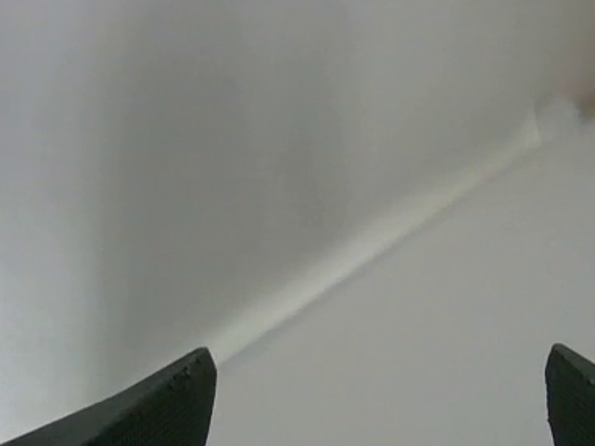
The distance from the camera to the surface at x=194, y=346 is 14.3 inches.
In this image, the depth of the surface at x=256, y=49 is roughly 14.7 inches.
The camera is separated from the surface at x=516, y=22 by 17.5 inches.
Measured in 3D, the distance from the surface at x=516, y=22 to the surface at x=498, y=187 is 5.0 inches.
In camera coordinates, the surface at x=186, y=340 has a depth of 14.2 inches.
The distance from the camera to the surface at x=75, y=440 comes out to 3.6 inches.
